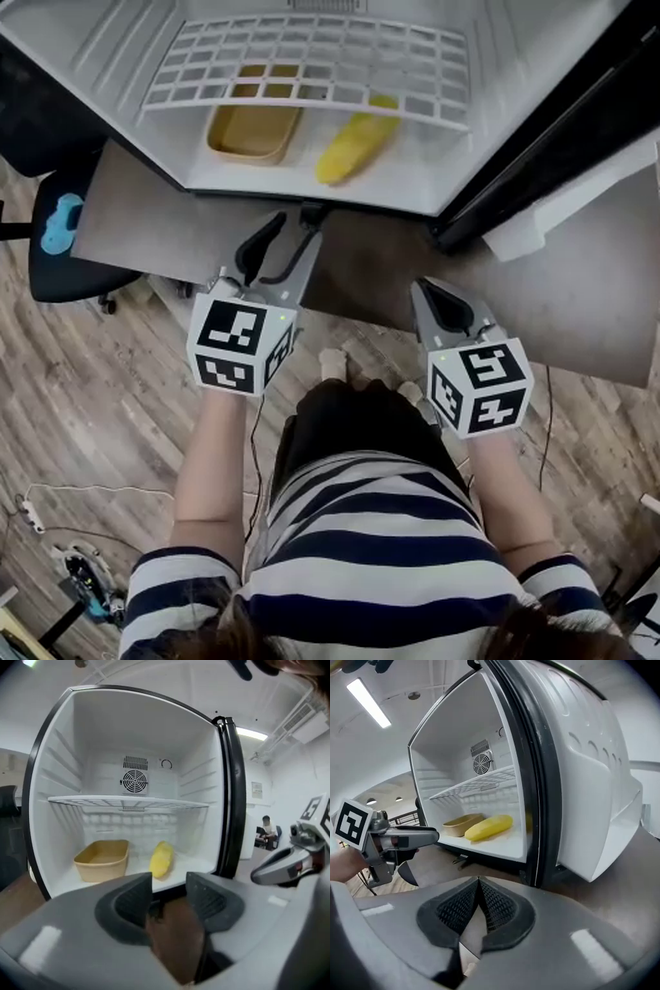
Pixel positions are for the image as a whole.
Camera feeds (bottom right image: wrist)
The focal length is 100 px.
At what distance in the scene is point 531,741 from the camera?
80 mm

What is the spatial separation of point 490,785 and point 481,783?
0.405 ft

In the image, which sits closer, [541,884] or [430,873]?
[541,884]

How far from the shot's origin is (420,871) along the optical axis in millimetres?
248

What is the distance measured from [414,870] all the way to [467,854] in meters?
0.21

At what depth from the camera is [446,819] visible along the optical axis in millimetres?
416

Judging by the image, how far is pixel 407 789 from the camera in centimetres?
264.5

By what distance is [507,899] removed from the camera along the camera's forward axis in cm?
6.8

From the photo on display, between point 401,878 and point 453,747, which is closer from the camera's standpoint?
point 453,747

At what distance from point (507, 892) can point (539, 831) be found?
0.253 ft

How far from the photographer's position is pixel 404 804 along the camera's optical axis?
8.988ft

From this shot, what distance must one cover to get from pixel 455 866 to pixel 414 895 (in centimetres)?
23.1

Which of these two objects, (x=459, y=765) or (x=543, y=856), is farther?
(x=459, y=765)

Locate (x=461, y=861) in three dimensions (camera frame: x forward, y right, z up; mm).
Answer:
(284, -104, -116)

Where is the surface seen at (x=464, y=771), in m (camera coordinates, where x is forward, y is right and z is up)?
(0.413, -0.139, 0.258)

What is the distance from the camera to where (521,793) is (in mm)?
146

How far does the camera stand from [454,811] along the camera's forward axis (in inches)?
17.78

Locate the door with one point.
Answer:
(594, 788)
